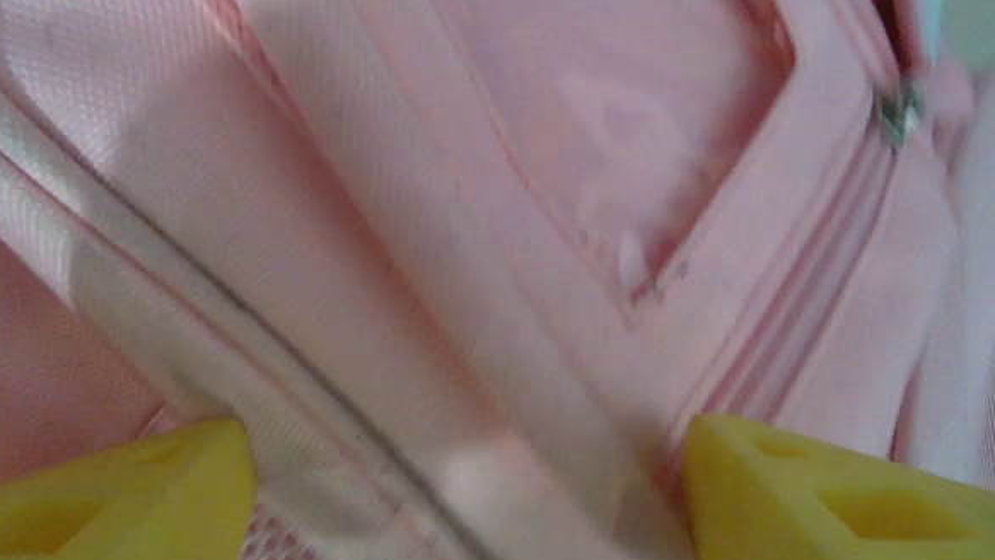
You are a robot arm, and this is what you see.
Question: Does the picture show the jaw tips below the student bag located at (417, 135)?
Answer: Yes.

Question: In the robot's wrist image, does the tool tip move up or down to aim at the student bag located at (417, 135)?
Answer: Up.

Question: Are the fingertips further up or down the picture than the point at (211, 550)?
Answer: Up.

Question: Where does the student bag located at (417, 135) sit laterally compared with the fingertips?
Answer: 0.6cm to the left.

